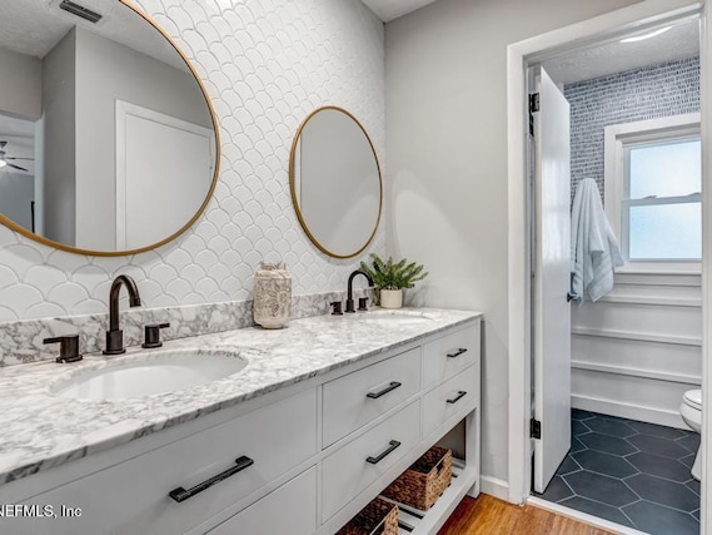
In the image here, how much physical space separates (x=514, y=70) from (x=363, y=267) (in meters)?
1.21

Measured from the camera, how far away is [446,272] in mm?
2232

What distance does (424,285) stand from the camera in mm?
2304

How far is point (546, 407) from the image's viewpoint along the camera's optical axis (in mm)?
2112

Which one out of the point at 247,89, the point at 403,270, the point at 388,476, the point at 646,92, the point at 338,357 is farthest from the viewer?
the point at 646,92

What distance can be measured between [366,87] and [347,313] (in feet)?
4.17

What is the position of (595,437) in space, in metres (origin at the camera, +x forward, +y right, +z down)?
(2.74, 1.56, 1.11)

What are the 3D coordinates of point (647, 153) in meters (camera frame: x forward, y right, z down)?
(3.21, 2.21, -0.87)

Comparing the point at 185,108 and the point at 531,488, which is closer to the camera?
the point at 185,108

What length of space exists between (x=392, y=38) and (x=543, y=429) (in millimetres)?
2297

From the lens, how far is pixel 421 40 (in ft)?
7.60

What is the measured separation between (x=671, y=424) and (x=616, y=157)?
195 centimetres

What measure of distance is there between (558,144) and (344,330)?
168 cm

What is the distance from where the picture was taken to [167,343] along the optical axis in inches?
49.2

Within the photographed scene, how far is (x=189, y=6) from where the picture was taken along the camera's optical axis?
1379mm

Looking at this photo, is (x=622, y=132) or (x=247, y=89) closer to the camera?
(x=247, y=89)

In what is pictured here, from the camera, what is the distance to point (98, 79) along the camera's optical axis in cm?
116

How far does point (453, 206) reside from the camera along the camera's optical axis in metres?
2.20

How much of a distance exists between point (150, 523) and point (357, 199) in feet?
5.82

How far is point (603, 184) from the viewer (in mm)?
3245

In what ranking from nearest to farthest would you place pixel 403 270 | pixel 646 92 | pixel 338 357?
pixel 338 357 < pixel 403 270 < pixel 646 92

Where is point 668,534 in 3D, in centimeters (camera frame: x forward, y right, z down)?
(179, 132, 113)

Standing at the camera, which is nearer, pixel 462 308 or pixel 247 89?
pixel 247 89
